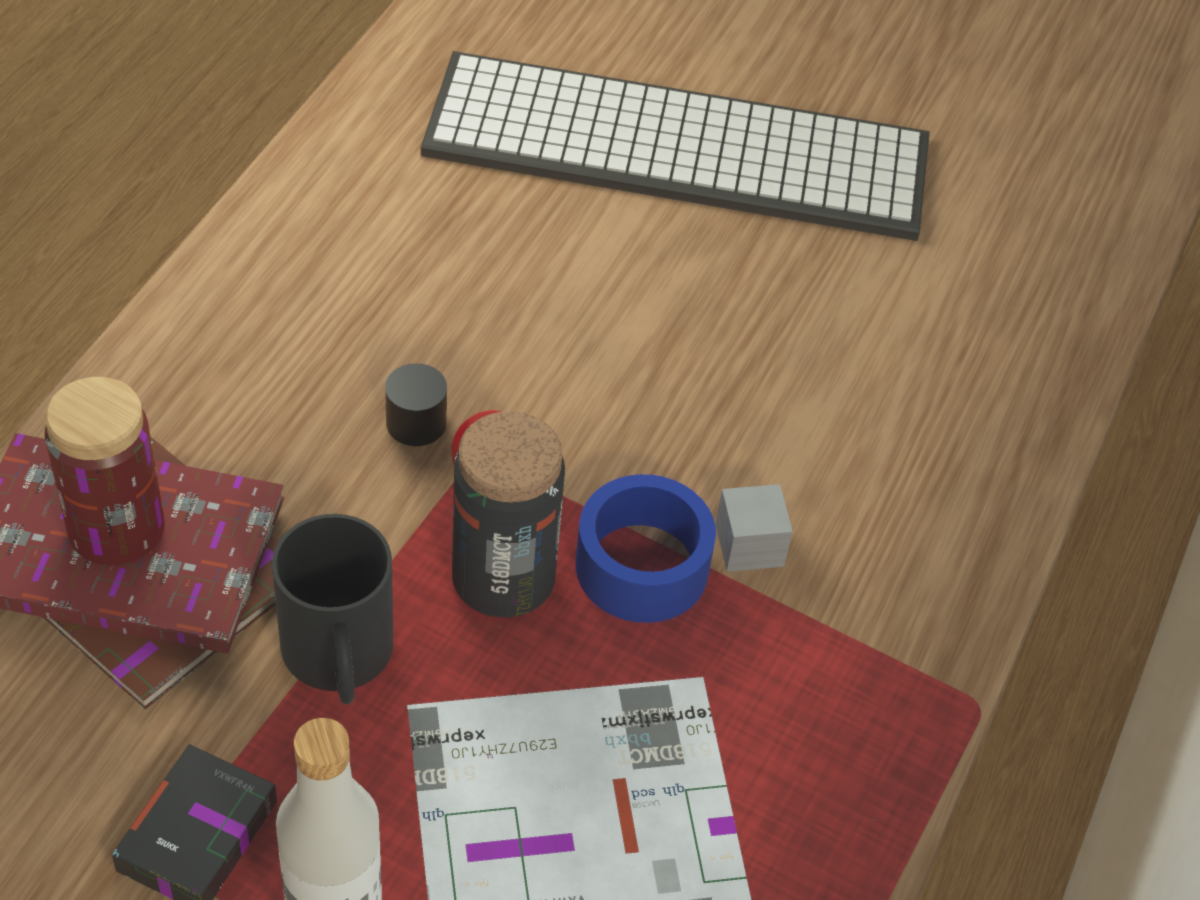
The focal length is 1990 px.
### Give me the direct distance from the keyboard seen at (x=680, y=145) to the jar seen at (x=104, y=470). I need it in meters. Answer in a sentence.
That's roughly 0.64 m.

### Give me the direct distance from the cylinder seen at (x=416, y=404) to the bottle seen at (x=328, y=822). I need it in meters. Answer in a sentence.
That's roughly 0.44 m.

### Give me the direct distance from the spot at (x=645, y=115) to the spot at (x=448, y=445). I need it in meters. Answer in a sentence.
That's roughly 0.40 m.

